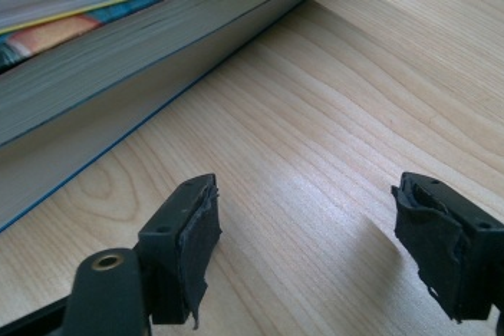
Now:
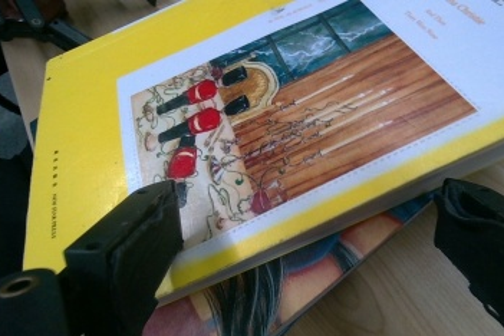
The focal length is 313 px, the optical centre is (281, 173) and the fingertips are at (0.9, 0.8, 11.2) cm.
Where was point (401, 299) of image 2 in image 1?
[163, 182]
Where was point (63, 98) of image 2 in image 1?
out of view
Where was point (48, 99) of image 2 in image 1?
out of view
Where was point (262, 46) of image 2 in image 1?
out of view
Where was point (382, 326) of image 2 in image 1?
[135, 212]
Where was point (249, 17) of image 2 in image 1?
out of view
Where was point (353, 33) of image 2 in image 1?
out of view
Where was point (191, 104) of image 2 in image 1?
out of view
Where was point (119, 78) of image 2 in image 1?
out of view
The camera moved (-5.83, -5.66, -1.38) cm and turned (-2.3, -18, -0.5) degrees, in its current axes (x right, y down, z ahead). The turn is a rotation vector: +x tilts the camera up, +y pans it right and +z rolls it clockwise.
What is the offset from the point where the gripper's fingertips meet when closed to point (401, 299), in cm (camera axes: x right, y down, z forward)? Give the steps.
Match in image 1: (163, 182)
Lens distortion: small
Without the rotation = (163, 182) rotated by (2.3, 18, 0.5) degrees = (266, 169)
Shift in x = 266 − 401 = -135 px
Pixels from centre = 266 − 281 = -15 px
Depth = (focal length × move right − pixels from centre × move ahead) ÷ shift = (313 × (-5.83) − (-15) × (-1.38)) ÷ (-135) = (-1824.79 − 20.7) ÷ (-135) = -1845.49 ÷ (-135) = 13.7 cm
Right of the camera = (x − centre x) × depth ÷ focal length = (401 − 281) × 13.7 ÷ 313 = 5.3 cm
Down from the camera = (y − centre y) × depth ÷ focal length = (299 − 173) × 13.7 ÷ 313 = 5.5 cm
Offset = (right, down, depth) − fingertips = (5.3, 5.5, 13.7) − (0.9, 0.8, 11.2) = (4.4, 4.7, 2.5) cm
Between the fingers? no
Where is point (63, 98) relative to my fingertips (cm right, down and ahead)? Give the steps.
Match in image 1: out of view, so can't triangulate
Estimated depth ≈ 14.0 cm
Right of the camera ≈ -9.9 cm
Down from the camera ≈ -3.4 cm
Offset = (right, down, depth) − fingertips = (-9.9, -3.4, 14.0) − (0.9, 0.8, 11.2) = (-10.8, -4.2, 2.8) cm
Between the fingers? no
